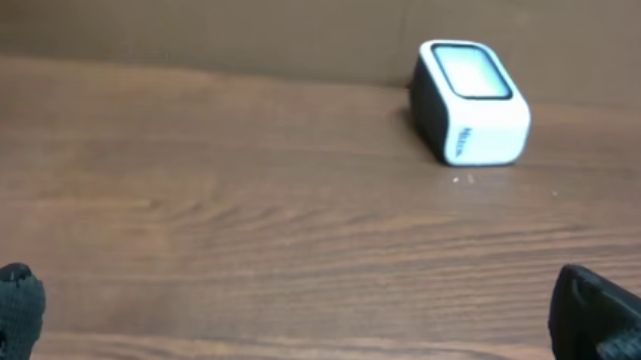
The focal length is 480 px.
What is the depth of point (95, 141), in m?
0.448
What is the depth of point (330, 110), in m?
0.553
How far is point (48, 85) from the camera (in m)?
0.534
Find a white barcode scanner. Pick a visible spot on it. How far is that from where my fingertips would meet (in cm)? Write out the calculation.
Where the fingertips would meet: at (283, 291), depth ≈ 9.5 cm
White barcode scanner: at (468, 102), depth ≈ 46.0 cm
Forward = object depth - fingertip depth = 46.0 - 9.5 = 36.5 cm
Right of the fingertips ≈ 17.3 cm
Down from the fingertips ≈ -5.1 cm
Straight-line distance = sqrt(forward^2 + right^2 + down^2) = sqrt(36.5^2 + 17.3^2 + (-5.1)^2) = 40.7 cm
